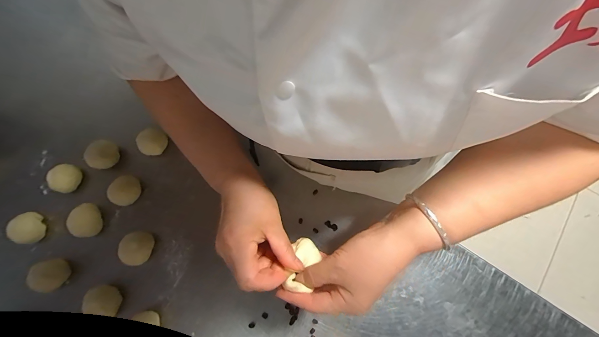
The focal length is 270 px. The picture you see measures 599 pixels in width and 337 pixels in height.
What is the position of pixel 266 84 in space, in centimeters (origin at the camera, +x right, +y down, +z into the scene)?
(-2.4, -6.0, 19.3)

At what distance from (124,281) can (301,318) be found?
32.0cm

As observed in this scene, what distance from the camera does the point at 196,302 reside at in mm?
458

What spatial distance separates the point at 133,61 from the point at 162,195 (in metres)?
0.297

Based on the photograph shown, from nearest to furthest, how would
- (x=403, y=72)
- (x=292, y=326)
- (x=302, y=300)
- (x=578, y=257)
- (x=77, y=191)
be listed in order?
1. (x=403, y=72)
2. (x=302, y=300)
3. (x=292, y=326)
4. (x=77, y=191)
5. (x=578, y=257)

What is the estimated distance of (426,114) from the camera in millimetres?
185

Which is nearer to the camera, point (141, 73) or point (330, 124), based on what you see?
point (330, 124)

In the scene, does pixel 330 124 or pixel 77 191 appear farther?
pixel 77 191

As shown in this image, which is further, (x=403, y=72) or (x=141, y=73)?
(x=141, y=73)

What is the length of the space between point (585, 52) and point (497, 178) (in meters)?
0.131

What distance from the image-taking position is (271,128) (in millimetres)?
221

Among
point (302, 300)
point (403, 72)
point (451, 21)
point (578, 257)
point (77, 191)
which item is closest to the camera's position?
point (451, 21)

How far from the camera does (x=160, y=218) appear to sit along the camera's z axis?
1.635 feet

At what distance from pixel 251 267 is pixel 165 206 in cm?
32.7

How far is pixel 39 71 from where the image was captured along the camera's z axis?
774 millimetres

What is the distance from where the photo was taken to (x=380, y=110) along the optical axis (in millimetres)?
187

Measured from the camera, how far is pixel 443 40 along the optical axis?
149 millimetres

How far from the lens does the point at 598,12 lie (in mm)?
134

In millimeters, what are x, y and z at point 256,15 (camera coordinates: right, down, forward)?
(-26, -91, 161)

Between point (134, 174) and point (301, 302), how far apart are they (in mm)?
406

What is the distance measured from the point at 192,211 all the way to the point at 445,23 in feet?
1.619

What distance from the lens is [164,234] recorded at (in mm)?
489

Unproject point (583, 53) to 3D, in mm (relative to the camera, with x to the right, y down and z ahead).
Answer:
(153, -62, 145)
